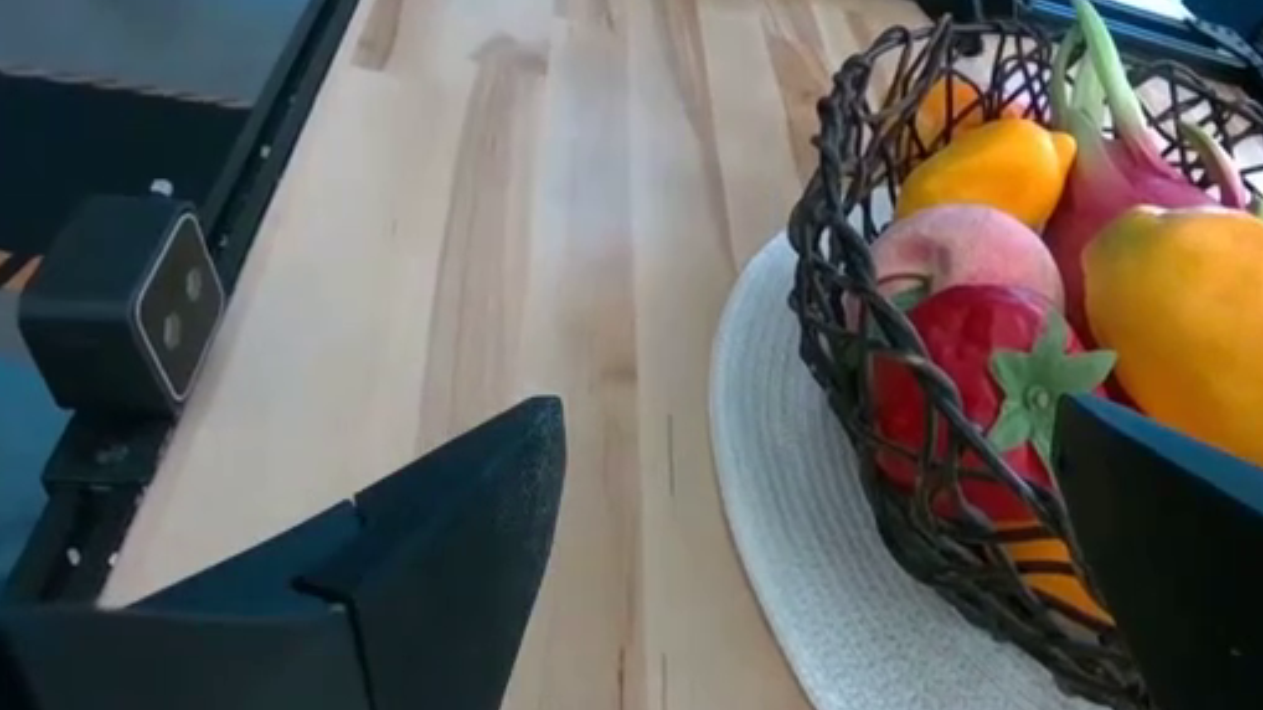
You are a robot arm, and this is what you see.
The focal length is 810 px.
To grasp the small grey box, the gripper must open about 5 centimetres.
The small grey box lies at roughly 20 centimetres from the camera.
